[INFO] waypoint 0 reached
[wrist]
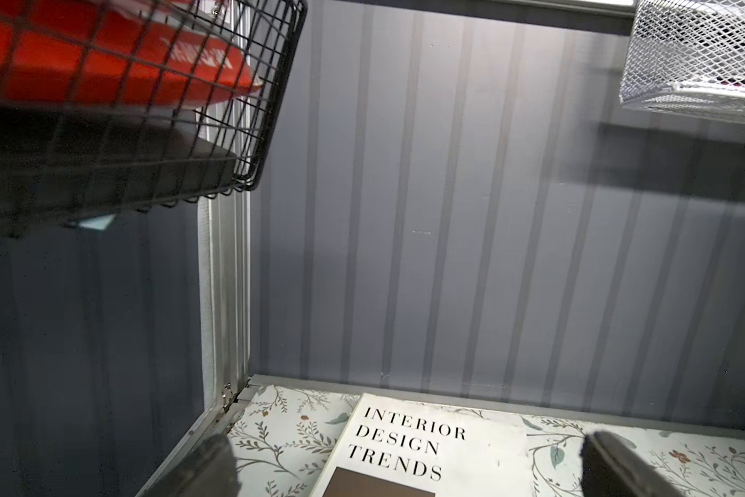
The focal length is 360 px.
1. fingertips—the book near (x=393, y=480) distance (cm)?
22.8
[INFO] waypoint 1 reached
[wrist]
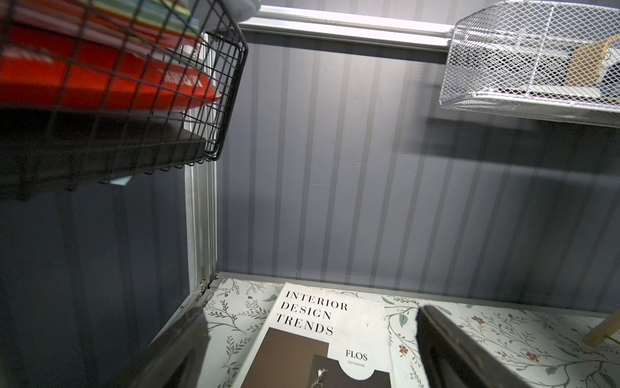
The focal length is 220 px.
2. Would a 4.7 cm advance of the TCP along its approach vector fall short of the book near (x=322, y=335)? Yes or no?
yes
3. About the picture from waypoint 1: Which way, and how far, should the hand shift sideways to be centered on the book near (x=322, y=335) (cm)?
right by 1.7
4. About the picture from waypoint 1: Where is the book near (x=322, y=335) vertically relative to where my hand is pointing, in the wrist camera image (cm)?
down by 19.9
